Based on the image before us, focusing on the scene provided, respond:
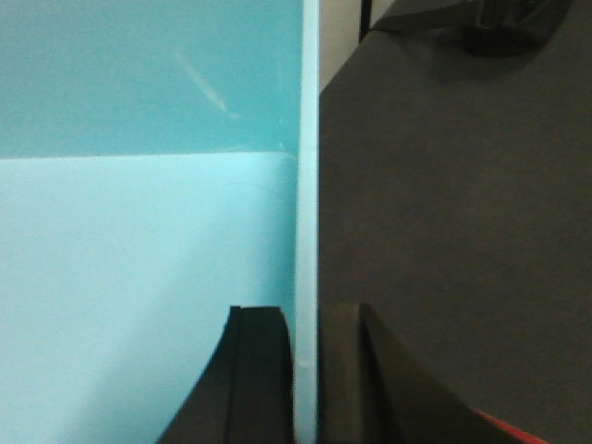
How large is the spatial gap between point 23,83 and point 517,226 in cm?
48.8

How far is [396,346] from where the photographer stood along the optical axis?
0.293ft

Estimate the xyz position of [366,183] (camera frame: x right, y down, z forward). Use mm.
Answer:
(89, -49, 609)

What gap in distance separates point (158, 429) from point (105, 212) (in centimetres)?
9.7

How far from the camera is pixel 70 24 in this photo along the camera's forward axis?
0.19 m

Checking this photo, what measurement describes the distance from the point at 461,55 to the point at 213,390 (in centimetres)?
74.9

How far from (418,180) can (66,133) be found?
452 mm

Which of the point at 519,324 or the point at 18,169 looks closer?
the point at 18,169

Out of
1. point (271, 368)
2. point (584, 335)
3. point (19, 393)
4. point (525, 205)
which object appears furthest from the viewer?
point (525, 205)

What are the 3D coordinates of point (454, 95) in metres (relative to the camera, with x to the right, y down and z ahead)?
(0.226, -0.181, 0.686)

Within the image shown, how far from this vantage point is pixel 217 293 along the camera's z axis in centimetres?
21.0

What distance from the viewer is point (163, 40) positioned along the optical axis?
19.8 centimetres

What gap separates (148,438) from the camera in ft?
0.65

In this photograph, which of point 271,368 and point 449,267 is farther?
point 449,267

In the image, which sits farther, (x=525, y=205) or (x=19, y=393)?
(x=525, y=205)

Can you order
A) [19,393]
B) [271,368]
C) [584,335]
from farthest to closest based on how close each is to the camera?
[584,335], [19,393], [271,368]

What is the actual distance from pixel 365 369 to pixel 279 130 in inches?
6.47

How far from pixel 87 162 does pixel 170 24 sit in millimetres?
87

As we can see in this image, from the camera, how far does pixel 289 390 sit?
0.08 m

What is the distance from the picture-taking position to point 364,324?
3.85 inches

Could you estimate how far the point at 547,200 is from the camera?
55.1 cm

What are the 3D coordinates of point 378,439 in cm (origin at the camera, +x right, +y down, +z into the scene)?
(1.3, 3.3, 7.5)

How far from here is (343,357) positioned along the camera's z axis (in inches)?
3.56
